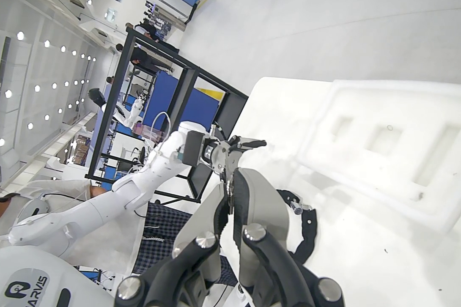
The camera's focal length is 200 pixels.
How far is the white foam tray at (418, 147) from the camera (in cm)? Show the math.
Real span: about 20.3 cm
Edges: (374, 198), (432, 82)
Apparent span = sqrt((432 - 374)^2 + (198 - 82)^2) = 130 px
Distance from the camera = focal length * real span / apparent span = 200 * 20.3 / 130 = 31.2 cm
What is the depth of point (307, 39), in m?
1.523
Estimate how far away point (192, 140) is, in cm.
39.0
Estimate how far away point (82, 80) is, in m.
5.409
